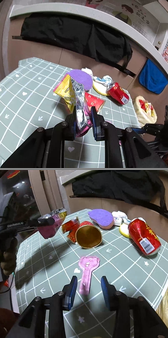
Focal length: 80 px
<question>From the camera, how far is the purple sponge located at x=102, y=218 (centimeters)? Tell me briefly.</question>
<answer>The camera is 26.6 cm from the purple sponge located at x=102, y=218.</answer>
<question>Tell me how far into the scene the red can located at x=144, y=237 sits, measured from the camera. Measure in centimeters. Tell me briefly.</question>
<answer>The depth is 15.1 cm.</answer>
<question>I'd like the distance from the camera to the red wrapper located at x=69, y=228. Measure in centimeters. Tell me briefly.</question>
<answer>Roughly 21.2 cm from the viewpoint.</answer>
<question>I'm checking: the wrappers located at x=52, y=226 further than 30 cm from the camera?</question>
<answer>No</answer>
<question>So how far away from us is point x=101, y=252 in this picture (centimeters)? Tell me briefly.</question>
<answer>Estimated at 20.8 cm.</answer>
<question>Depth-wise, how much farther is the red paper cup located at x=89, y=236 than the green grid tablecloth located at x=121, y=268 (centimeters)? Tell me briefly.</question>
<answer>About 5.6 cm further away.</answer>
<question>Depth reading at the pink spoon located at x=87, y=269 (centimeters)? Tell me briefly.</question>
<answer>17.6 cm or so.</answer>
